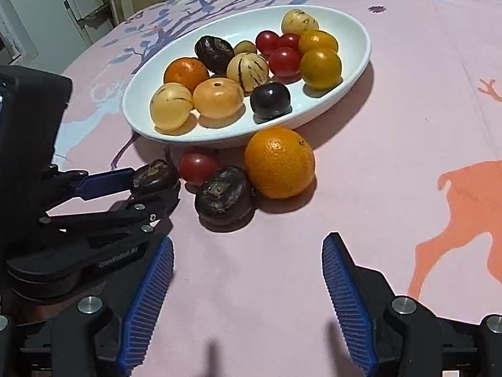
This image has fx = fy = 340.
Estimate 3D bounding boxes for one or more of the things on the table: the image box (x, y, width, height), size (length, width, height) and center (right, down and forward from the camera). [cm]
- orange fruit: [244, 127, 71, 72], [4.2, 3.4, 3.9], [2.0, -1.0, 21.6] cm

